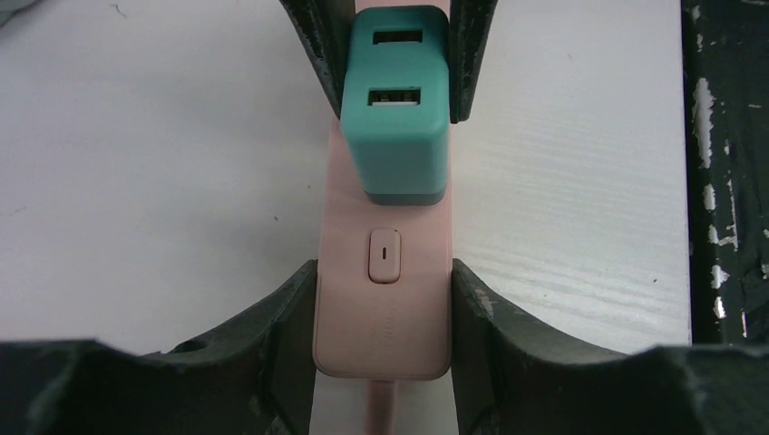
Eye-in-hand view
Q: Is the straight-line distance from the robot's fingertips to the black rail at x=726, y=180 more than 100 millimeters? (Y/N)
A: Y.
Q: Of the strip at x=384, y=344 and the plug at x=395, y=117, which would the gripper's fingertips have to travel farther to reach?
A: The plug.
